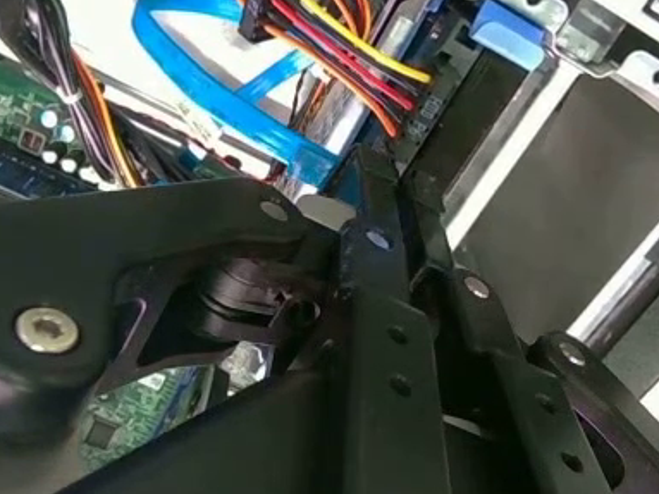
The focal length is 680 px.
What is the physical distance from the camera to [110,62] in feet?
1.042

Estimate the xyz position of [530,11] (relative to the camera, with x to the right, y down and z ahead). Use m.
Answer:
(0.045, -0.053, 0.150)

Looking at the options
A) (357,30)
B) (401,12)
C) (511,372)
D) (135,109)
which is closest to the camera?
(511,372)

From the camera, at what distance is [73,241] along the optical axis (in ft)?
0.282

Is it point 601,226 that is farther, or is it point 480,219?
point 480,219

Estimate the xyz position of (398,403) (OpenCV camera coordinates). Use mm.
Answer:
(8, 19, 81)

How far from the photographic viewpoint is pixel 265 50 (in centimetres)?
31.4

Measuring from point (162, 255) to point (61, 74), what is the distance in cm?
17.9

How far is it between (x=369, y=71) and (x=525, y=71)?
38 millimetres

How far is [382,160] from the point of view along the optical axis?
0.160 metres

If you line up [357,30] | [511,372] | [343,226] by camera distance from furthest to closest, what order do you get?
[357,30]
[343,226]
[511,372]

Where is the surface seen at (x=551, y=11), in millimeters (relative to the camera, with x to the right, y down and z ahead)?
(49, -53, 150)

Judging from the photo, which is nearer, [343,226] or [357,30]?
[343,226]

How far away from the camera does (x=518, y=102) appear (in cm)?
16.7

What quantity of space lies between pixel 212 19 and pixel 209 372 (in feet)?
0.560

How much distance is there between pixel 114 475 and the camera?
6.6 centimetres

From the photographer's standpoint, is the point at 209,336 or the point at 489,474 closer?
the point at 489,474

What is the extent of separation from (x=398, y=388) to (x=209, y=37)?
0.858 feet

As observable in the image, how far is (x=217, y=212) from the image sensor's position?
10.7cm

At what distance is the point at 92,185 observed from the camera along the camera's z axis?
31.9cm

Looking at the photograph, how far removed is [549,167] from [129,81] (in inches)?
7.68

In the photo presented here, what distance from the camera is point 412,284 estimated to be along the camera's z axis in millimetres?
134
